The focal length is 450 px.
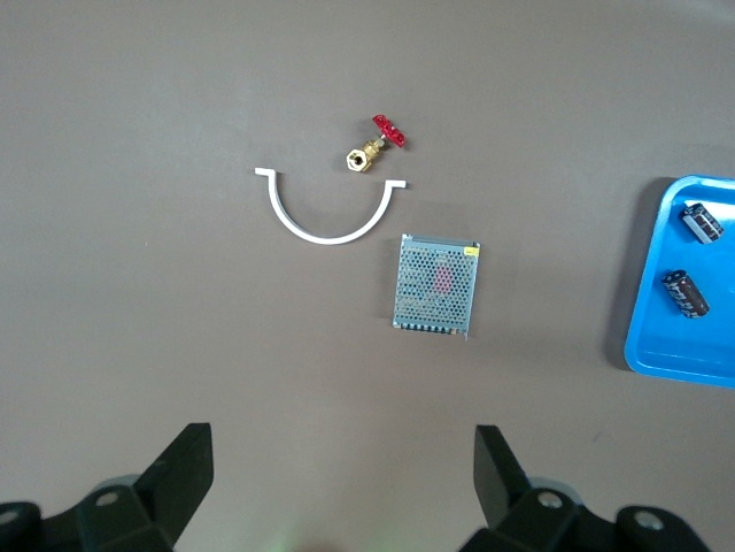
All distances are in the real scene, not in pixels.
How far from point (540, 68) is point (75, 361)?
77.5 cm

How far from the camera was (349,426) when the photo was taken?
65.8 centimetres

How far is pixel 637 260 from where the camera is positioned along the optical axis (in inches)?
23.46

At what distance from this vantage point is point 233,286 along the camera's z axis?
0.632 metres

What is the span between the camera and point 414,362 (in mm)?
636

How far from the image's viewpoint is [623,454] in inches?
25.36

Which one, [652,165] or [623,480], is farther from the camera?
[623,480]

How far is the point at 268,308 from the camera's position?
634 millimetres

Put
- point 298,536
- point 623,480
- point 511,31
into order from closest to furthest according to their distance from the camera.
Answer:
1. point 511,31
2. point 623,480
3. point 298,536

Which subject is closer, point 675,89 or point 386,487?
point 675,89

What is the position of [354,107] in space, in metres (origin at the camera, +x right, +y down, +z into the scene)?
(-0.022, -0.227, 0.582)

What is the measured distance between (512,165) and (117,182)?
54.0 centimetres

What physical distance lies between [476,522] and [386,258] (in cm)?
42.8

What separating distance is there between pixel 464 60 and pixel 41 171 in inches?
23.51

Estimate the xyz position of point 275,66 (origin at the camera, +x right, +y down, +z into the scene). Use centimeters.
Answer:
(-12.6, -28.0, 57.8)

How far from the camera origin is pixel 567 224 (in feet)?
1.944

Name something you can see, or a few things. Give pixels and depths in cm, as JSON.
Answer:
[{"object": "capacitor", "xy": [686, 291], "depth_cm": 56.5}]

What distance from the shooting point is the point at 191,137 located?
1.968 feet
